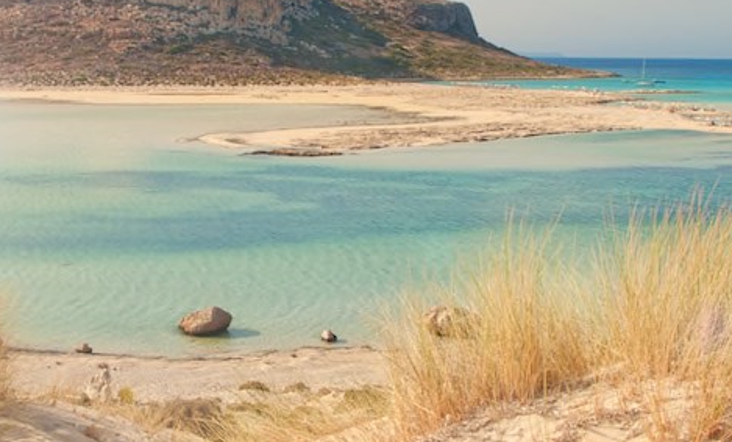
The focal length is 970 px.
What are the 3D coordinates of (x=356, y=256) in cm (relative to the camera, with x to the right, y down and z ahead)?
(-14, 47, 1289)

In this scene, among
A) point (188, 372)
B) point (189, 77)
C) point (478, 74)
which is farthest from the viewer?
point (478, 74)

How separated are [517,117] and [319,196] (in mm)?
18621

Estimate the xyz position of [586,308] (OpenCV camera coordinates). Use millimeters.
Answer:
(1213, 486, 5643)

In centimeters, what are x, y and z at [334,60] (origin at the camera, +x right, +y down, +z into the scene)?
(-221, -1099, 6651)

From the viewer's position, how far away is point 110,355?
28.9 feet

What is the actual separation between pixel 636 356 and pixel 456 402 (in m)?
0.89

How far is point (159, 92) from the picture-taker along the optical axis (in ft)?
152

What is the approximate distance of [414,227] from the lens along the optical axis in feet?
49.0

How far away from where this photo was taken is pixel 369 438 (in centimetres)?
492

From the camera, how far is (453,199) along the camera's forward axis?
58.0 ft

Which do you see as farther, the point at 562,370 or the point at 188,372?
the point at 188,372

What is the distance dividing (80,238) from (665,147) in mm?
18877

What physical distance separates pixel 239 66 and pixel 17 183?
4184 centimetres

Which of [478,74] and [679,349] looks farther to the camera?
[478,74]

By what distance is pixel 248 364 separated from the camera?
864cm

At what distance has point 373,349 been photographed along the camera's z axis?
9.00 metres

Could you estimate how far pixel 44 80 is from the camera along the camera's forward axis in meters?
51.2

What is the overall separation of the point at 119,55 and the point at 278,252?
47.0 metres

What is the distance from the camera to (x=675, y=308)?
4.85 metres

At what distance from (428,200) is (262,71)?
143ft

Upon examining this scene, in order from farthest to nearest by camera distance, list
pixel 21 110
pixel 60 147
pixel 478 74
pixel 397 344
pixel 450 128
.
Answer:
pixel 478 74, pixel 21 110, pixel 450 128, pixel 60 147, pixel 397 344

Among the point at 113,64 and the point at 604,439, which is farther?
the point at 113,64
